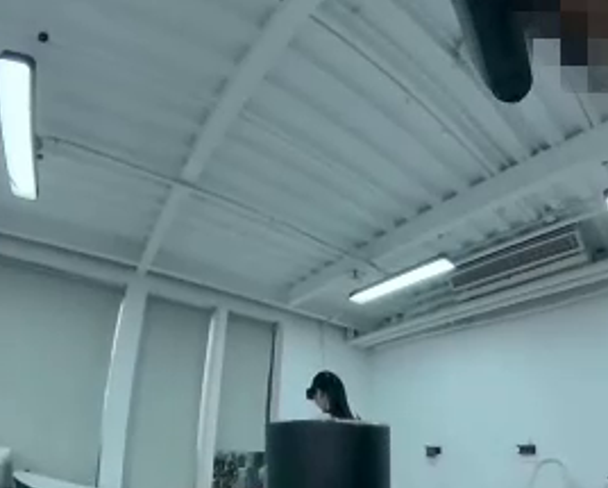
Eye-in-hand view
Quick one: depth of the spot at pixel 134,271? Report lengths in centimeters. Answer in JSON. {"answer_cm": 358.9}
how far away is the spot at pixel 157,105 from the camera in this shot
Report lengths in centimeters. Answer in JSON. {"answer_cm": 210.3}
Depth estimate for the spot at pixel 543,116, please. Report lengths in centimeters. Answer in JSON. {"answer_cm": 190.3}
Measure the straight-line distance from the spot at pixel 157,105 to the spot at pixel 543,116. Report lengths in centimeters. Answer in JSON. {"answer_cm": 232.2}
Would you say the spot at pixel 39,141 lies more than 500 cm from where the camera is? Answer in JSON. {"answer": false}
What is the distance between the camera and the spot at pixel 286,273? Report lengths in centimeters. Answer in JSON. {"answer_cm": 393.7}
